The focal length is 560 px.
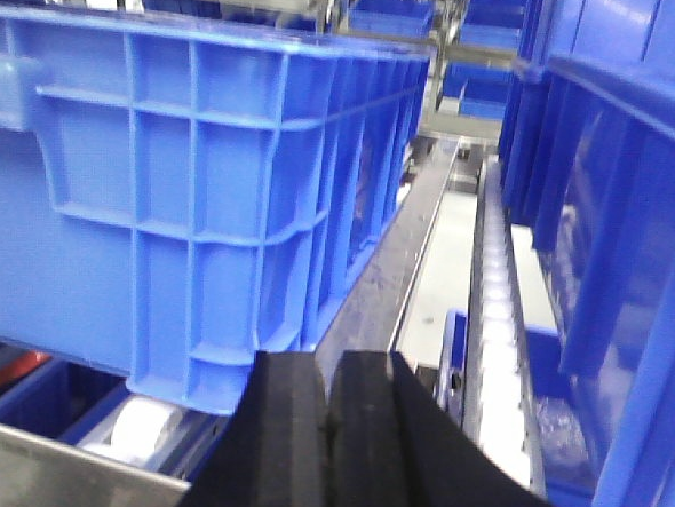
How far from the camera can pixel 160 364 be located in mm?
274

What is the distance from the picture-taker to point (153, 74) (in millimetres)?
221

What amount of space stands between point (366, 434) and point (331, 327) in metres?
0.260

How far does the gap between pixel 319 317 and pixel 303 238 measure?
8.6 cm

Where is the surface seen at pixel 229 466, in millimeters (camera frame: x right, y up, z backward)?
(-15, -29, -79)

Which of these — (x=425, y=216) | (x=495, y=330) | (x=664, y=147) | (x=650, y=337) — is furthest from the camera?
(x=425, y=216)

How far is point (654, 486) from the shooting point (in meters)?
0.221

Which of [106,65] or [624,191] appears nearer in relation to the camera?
[106,65]

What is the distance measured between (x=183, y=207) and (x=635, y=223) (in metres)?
0.215

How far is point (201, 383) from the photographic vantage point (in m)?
0.271

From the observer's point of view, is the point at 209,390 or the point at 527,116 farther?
the point at 527,116

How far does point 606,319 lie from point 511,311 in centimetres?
16.3

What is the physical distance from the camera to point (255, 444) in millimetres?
84

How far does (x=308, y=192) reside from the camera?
268 millimetres

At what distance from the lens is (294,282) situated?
286mm

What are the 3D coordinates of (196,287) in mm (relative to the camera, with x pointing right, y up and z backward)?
(-63, -15, -252)

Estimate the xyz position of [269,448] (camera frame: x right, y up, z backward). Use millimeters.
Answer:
(-10, -28, -83)

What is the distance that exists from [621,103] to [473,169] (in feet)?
2.945

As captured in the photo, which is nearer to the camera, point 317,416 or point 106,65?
point 317,416

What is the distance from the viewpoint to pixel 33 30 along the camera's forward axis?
0.735ft

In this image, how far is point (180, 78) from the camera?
8.62 inches

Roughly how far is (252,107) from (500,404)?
0.231 m

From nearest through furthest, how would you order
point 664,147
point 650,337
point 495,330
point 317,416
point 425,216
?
point 317,416
point 650,337
point 664,147
point 495,330
point 425,216
